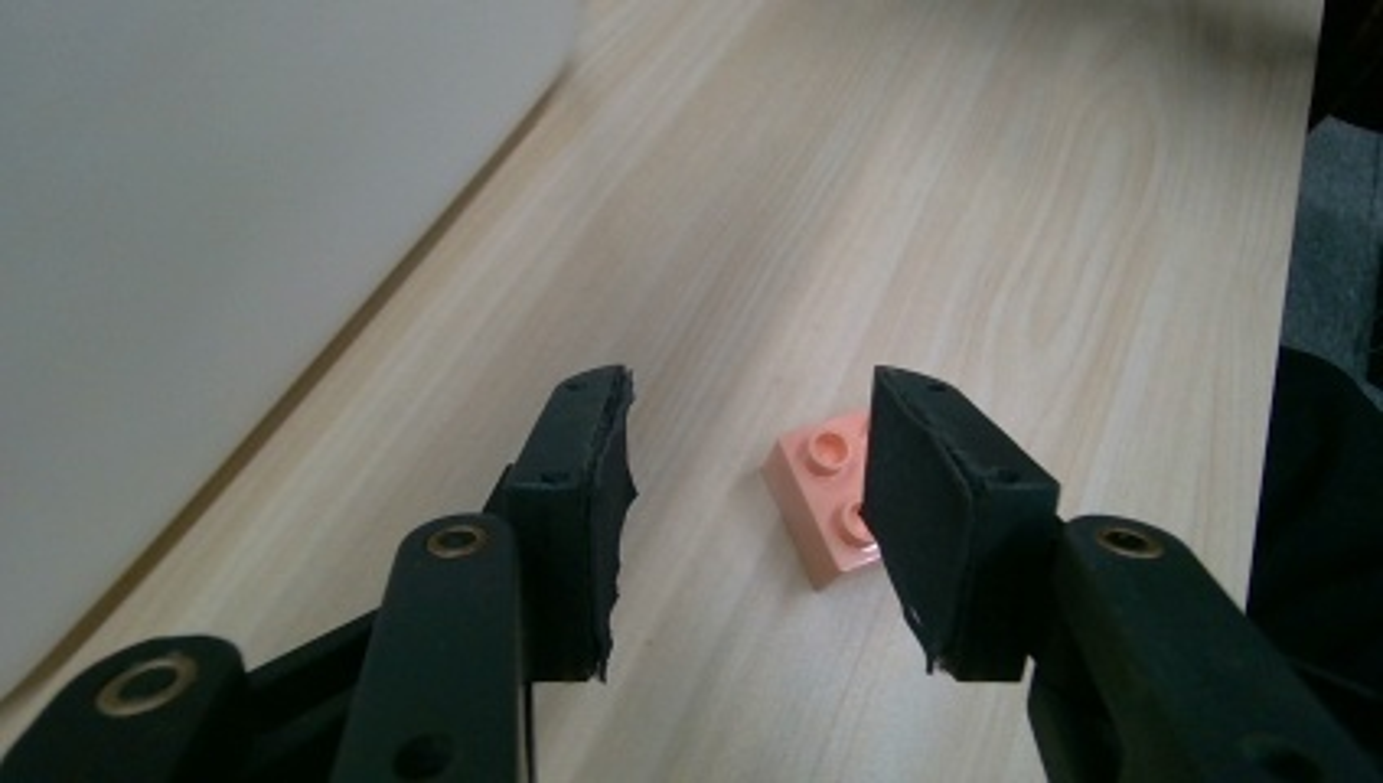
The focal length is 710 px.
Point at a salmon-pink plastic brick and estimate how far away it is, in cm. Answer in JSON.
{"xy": [813, 468], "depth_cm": 14.8}
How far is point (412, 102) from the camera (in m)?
0.146
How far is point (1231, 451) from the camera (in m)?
0.184
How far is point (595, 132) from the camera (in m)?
0.212
